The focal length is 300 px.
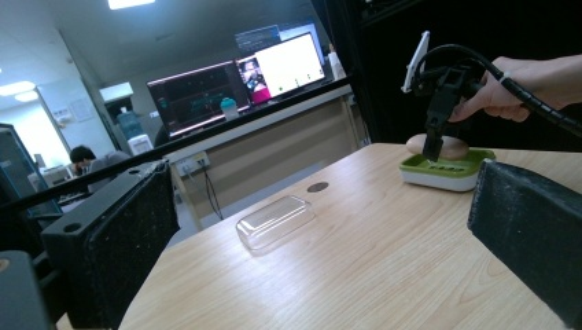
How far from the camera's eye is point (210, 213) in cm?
174.9

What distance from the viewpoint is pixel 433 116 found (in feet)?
1.323

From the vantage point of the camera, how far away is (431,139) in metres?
0.423

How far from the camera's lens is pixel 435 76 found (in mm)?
414

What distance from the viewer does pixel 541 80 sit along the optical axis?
1.084 ft

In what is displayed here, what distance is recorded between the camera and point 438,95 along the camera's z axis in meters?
0.398
